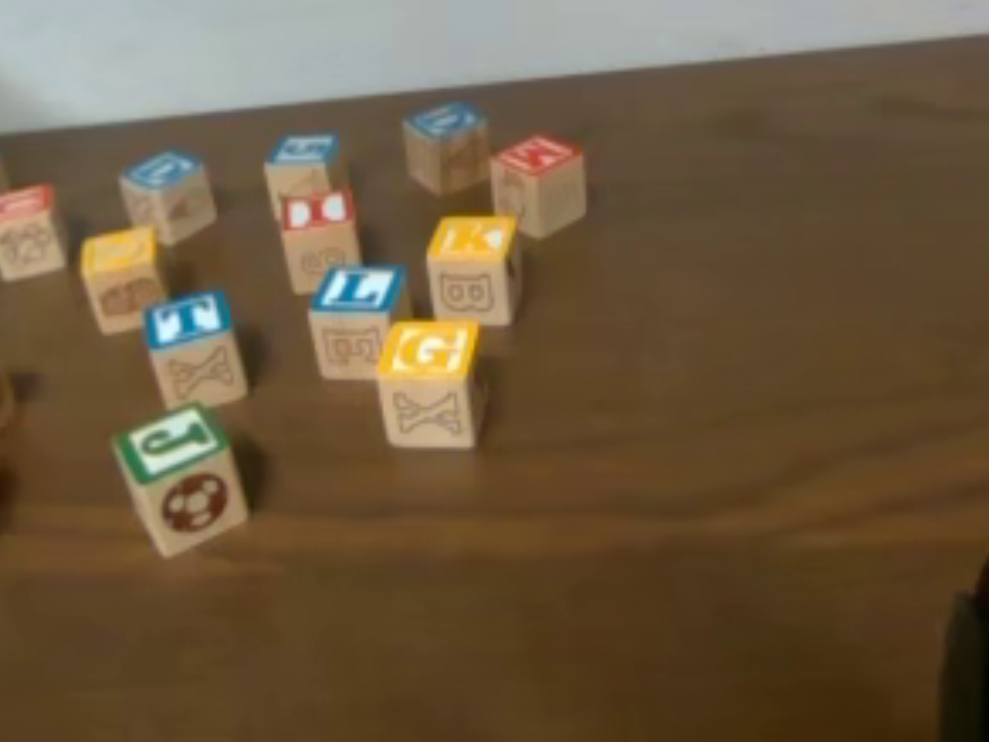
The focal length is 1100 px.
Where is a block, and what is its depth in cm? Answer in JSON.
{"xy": [177, 459], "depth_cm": 32.8}
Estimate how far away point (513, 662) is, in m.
0.286
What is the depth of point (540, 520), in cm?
32.7
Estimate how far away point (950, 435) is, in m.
0.332
